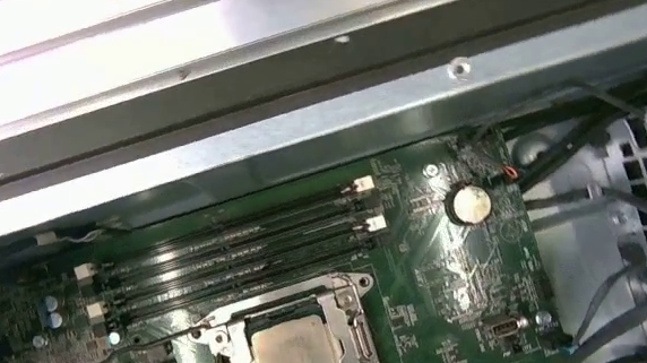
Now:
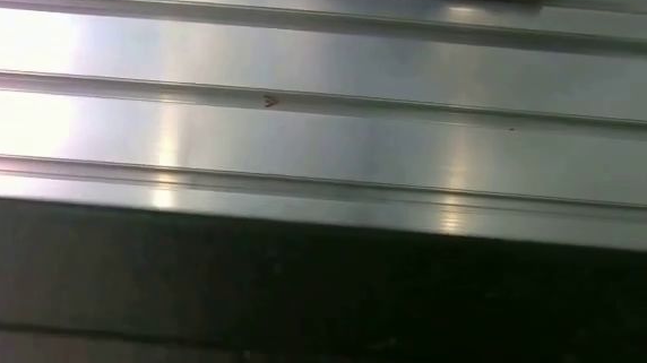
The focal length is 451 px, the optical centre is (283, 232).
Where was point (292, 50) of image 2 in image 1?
[183, 29]
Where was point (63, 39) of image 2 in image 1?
[12, 88]
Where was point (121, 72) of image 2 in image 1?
[65, 96]
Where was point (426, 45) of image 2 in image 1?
out of view
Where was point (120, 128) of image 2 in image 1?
hidden
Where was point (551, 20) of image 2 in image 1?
out of view
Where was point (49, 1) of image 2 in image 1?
out of view
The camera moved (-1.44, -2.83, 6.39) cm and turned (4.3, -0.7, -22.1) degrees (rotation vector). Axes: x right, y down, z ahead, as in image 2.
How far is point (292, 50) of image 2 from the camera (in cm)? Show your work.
In image 1: (183, 29)
Lens distortion: small
Without the rotation = (183, 29) rotated by (-4.3, 0.7, 22.1) degrees = (266, 47)
Shift in x = 266 - 292 = -26 px
Pixels from centre = 266 - 283 = -17 px
Depth = (focal length * move right - pixels from centre * move ahead) / shift = (451 * (-1.44) - (-17) * 6.39) / (-26) = (-649.44 - (-108.63)) / (-26) = -540.81 / (-26) = 20.8 cm
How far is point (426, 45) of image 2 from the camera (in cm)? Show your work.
In image 1: out of view, so can't triangulate
Estimated depth: about 21.2 cm
